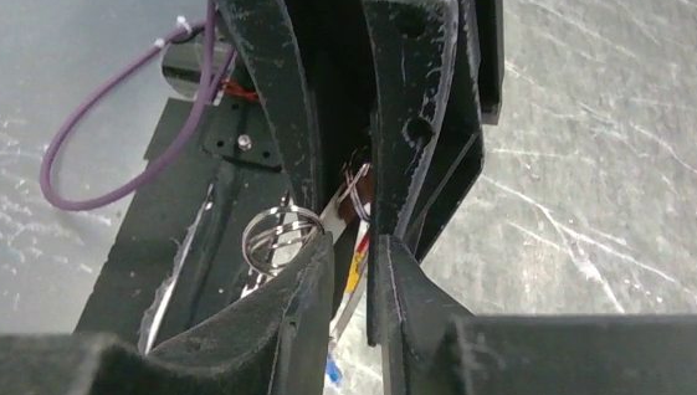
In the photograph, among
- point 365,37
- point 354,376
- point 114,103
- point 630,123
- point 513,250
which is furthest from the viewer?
point 630,123

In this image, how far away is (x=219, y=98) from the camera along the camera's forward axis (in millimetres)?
494

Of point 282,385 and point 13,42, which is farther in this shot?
point 13,42

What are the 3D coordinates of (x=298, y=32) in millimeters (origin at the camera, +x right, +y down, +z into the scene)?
(-13, -44, 143)

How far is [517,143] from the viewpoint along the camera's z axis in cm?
49.9

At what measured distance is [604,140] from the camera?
1.664 feet

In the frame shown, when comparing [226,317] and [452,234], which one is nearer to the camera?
[226,317]

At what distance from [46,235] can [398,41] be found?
1.276 feet

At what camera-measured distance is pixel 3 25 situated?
511 millimetres

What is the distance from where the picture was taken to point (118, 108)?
48.0 cm

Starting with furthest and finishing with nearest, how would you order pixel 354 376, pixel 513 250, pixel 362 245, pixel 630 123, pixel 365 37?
1. pixel 630 123
2. pixel 513 250
3. pixel 354 376
4. pixel 362 245
5. pixel 365 37

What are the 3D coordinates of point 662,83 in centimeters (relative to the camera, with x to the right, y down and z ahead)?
(33.2, -12.0, 54.6)

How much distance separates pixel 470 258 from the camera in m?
0.45

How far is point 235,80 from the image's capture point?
491 mm

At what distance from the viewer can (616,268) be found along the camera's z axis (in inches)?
17.72

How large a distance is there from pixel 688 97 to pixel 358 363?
0.44 m

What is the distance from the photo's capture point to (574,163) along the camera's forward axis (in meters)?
0.49

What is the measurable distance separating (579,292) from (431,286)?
38.4 centimetres

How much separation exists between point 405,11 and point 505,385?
0.356 feet

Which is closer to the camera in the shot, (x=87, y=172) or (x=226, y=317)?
(x=226, y=317)

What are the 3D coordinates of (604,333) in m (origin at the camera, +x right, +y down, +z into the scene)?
(0.016, 0.009, 0.034)

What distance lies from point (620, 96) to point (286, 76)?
1.601 ft

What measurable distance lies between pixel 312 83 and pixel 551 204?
0.38 meters
